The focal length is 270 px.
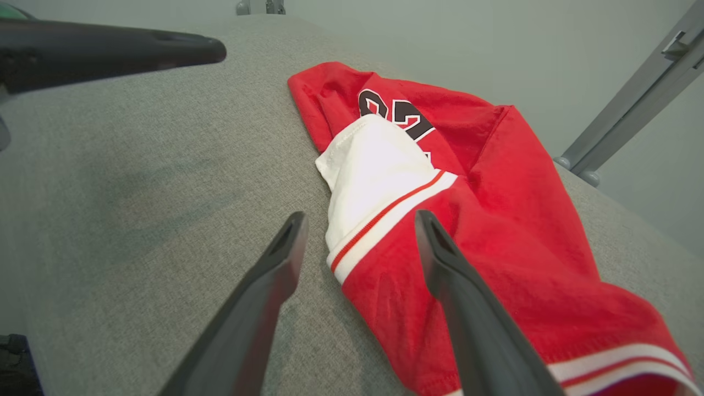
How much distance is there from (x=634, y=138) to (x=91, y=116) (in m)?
0.753

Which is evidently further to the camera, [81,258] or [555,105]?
[555,105]

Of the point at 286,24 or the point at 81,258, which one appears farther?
the point at 286,24

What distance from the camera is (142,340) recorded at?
14.2cm

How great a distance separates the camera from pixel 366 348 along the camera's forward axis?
14.8 cm

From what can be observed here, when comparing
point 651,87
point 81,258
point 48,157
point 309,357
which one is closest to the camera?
point 309,357

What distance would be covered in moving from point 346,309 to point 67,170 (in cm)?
23.9

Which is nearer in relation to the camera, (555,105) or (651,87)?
(651,87)

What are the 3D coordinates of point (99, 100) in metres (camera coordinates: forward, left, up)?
(0.250, 0.242, 0.092)

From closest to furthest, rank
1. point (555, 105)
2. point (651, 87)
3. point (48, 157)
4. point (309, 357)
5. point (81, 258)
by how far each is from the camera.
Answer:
point (309, 357), point (81, 258), point (48, 157), point (651, 87), point (555, 105)

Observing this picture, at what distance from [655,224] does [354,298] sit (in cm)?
65.5

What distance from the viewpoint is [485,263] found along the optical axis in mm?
156

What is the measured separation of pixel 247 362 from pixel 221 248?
0.130 metres

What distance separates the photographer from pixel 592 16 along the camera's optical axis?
0.402 m

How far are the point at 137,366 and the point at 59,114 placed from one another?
0.252 metres

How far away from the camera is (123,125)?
0.766 feet

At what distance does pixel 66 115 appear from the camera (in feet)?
0.775

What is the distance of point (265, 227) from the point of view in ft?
0.613

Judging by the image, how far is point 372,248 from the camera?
0.154 meters

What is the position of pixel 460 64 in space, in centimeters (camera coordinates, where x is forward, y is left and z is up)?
(57.2, -23.0, 28.2)

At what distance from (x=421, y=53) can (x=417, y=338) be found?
2.087 feet

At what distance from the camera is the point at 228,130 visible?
23.9 centimetres

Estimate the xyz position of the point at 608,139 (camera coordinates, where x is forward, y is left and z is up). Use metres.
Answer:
(0.471, -0.460, 0.103)
